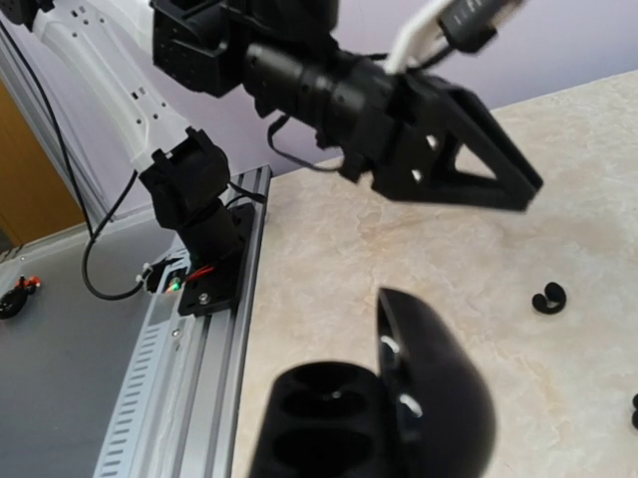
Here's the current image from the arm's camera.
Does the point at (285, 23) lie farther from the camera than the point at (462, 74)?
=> no
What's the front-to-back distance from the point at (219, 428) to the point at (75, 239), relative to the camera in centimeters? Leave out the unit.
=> 41.7
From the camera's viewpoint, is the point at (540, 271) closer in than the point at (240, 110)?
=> yes
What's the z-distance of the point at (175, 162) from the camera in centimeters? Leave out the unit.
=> 50.1
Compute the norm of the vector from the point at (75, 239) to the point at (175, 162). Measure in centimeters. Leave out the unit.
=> 41.4
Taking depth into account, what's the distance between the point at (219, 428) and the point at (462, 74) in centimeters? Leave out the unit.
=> 57.9
